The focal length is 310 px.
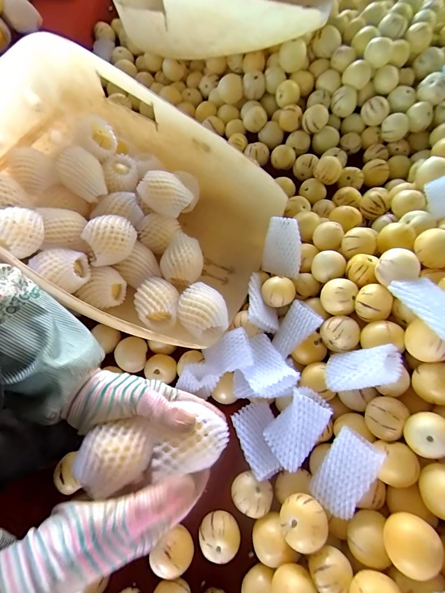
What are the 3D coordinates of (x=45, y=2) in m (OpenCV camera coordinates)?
(-0.448, -0.747, 0.799)

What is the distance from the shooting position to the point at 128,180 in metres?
0.490

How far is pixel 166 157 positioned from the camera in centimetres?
57.1

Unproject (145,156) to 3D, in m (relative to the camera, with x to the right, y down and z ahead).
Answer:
(-0.131, -0.236, 0.530)

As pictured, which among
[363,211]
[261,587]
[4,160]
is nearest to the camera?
[261,587]

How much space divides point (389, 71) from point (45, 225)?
0.719 metres

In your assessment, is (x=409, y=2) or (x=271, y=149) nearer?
(x=271, y=149)

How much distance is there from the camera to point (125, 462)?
263 mm

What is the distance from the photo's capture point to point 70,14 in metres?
0.805

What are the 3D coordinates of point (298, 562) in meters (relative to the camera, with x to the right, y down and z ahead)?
(0.083, 0.290, 0.343)

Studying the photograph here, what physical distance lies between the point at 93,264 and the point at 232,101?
51.8 cm

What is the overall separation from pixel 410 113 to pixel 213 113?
40.9 cm

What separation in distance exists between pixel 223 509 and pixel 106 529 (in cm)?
21.1

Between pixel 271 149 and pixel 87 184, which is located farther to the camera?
pixel 271 149

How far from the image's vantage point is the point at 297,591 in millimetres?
319

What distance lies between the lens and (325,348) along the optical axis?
0.445m

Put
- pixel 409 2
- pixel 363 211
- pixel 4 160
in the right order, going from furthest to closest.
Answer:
pixel 409 2
pixel 363 211
pixel 4 160

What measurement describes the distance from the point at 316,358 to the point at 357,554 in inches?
8.45

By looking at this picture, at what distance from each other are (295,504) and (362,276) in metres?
0.294

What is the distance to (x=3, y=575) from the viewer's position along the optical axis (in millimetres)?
219

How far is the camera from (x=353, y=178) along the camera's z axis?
605 millimetres

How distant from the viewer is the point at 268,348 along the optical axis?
0.436 m
